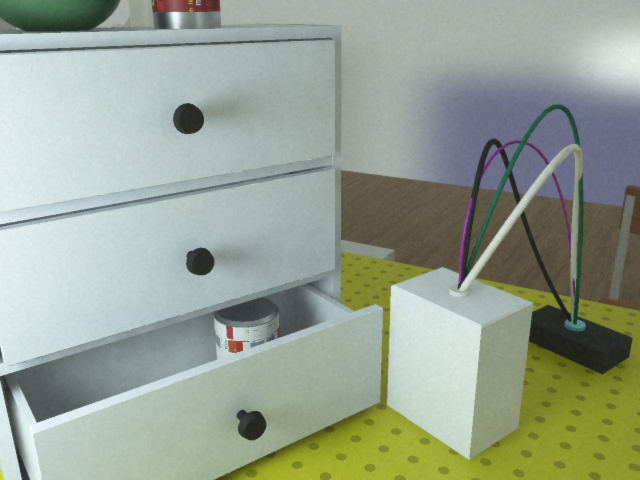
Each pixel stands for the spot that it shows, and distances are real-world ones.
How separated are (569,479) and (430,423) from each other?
0.147 metres

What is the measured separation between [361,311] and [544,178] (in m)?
0.232

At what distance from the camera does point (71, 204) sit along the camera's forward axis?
548 millimetres

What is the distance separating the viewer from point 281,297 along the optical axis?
0.800 metres

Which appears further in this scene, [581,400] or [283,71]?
[581,400]

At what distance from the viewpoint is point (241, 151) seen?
62.0 centimetres

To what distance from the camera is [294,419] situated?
0.646 meters

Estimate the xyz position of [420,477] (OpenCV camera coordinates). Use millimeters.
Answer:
(101, 240, 624)

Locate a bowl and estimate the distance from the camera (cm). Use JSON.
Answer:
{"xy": [56, 14], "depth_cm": 52.1}

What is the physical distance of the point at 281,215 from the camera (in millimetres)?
672

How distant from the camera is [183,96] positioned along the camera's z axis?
56.9cm

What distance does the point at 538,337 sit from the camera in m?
0.860

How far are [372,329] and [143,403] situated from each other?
259 mm

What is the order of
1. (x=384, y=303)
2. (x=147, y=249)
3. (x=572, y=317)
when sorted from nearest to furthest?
(x=147, y=249)
(x=572, y=317)
(x=384, y=303)

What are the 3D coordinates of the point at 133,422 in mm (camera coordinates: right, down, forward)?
(-161, 157, 532)

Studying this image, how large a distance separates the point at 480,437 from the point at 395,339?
135 mm

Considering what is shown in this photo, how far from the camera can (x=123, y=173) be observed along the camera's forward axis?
21.88 inches

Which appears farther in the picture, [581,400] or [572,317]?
[572,317]
